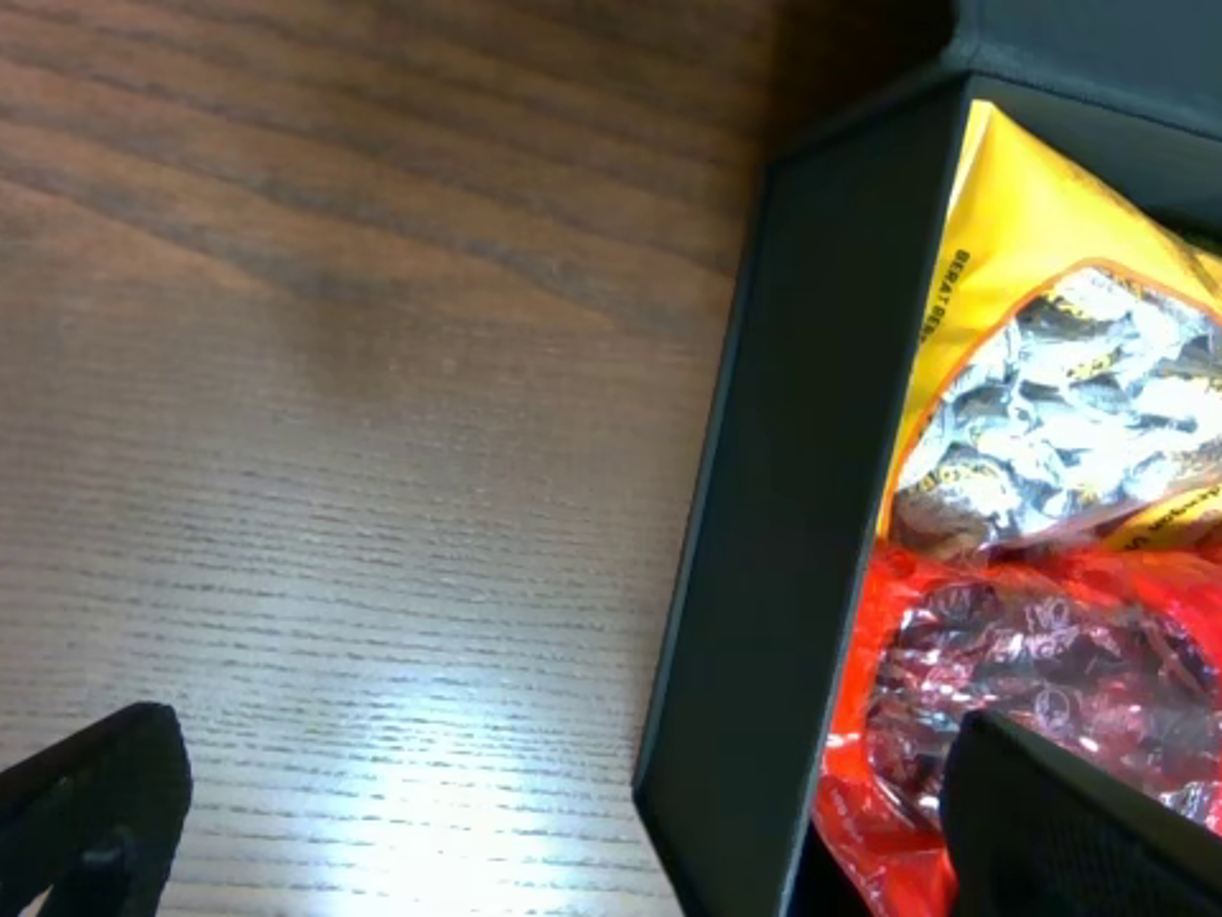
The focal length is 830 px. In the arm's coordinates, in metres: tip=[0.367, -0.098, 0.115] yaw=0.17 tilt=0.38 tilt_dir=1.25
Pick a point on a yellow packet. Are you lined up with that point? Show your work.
Yellow packet: at (1139, 380)
Where the gripper would land: (465, 529)
Error right in the image ≈ 0.132 m
Error up in the image ≈ 0.042 m
Image right, in the arm's axes = (cos(yaw), sin(yaw)) = (cos(0.17), sin(0.17)) = (0.986, 0.169)
Image up, in the arm's axes = (-sin(yaw), cos(yaw)) = (-0.169, 0.986)
Move = error right × image right + error up × image up = 0.132 × (0.986, 0.169) + 0.042 × (-0.169, 0.986) = (0.123, 0.064) m
Goal = tip + move = (0.367, -0.098) + (0.123, 0.064) = (0.490, -0.034) m
Length of the move = √(0.123² + 0.064²) = 0.139 m
Lined up (within 0.02 m)? 0.139 ≥ 0.02, so no
